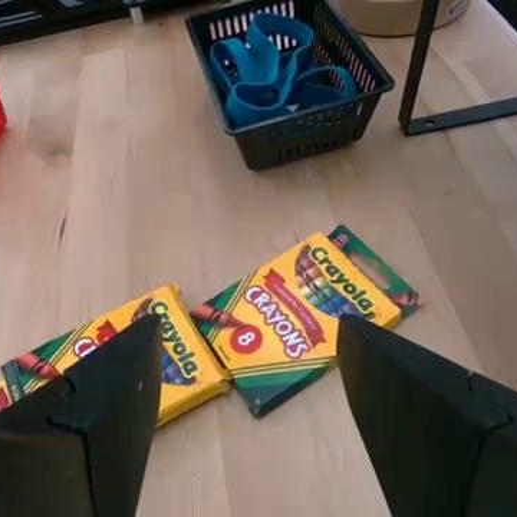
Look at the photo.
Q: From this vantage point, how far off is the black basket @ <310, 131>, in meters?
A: 0.315 meters
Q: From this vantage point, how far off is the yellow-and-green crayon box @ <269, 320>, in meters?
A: 0.263 meters
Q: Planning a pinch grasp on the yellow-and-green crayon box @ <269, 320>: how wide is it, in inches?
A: 3.7 inches
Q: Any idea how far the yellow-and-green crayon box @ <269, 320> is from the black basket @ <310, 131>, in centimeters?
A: 13.6 centimeters
